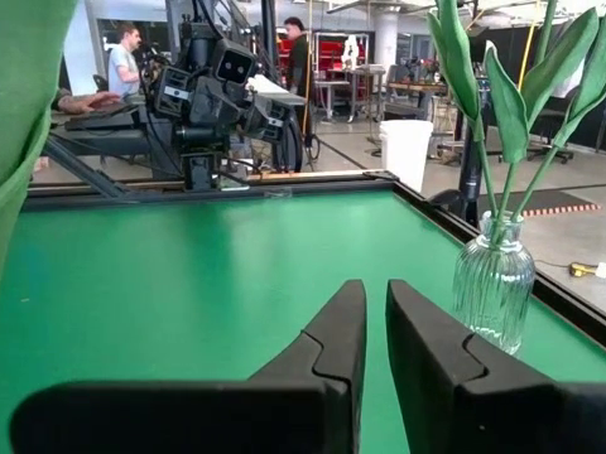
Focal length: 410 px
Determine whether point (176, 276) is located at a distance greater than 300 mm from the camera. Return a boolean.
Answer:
true
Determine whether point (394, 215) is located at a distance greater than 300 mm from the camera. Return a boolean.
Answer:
true
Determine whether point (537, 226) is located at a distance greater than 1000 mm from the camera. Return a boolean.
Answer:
true
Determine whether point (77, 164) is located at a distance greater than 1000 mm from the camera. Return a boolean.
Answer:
false
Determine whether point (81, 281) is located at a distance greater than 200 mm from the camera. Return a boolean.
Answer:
true
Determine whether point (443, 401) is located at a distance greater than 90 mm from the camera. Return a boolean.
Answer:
false
